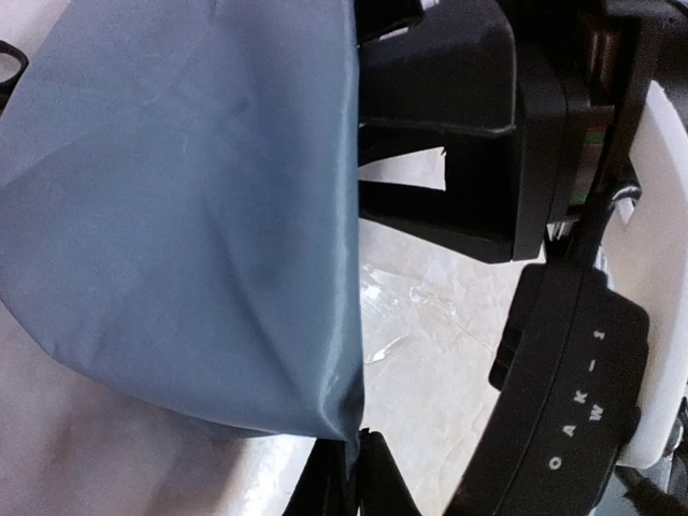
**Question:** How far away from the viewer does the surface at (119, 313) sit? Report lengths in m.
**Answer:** About 0.097 metres from the camera.

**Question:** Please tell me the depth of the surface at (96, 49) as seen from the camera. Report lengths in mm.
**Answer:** Estimated at 100 millimetres.

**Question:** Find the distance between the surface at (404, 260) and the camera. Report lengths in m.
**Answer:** Roughly 0.175 metres from the viewpoint.

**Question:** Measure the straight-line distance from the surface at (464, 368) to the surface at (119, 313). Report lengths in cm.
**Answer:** I'd say 15.7 centimetres.

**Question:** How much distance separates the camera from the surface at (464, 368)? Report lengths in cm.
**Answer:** I'd say 18.1 centimetres.

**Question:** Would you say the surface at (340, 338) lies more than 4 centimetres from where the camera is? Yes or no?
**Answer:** yes

